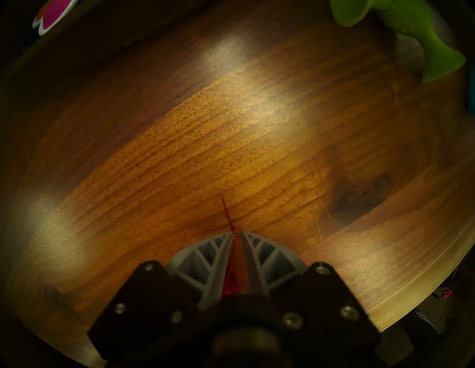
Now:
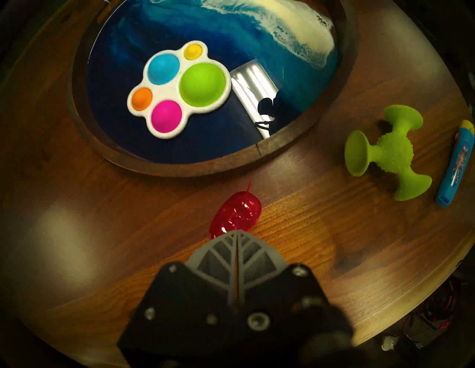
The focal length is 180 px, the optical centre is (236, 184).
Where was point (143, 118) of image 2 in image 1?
[39, 24]
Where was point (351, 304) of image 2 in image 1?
[362, 279]
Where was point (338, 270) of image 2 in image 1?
[337, 217]
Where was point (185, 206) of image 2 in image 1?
[63, 121]
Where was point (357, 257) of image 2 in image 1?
[371, 191]
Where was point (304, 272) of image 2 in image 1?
on the gripper
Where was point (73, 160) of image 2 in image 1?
out of view
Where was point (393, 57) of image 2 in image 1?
out of view
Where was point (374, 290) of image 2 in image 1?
[400, 253]
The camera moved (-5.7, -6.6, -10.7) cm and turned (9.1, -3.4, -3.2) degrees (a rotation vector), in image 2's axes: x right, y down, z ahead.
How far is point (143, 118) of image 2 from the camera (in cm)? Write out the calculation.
Same point in image 1: (39, 24)
Lens distortion: too large to triangulate
Depth ~ 22.9 cm
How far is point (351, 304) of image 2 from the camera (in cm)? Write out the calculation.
Same point in image 1: (362, 279)
Lens distortion: too large to triangulate
Depth ~ 21.0 cm
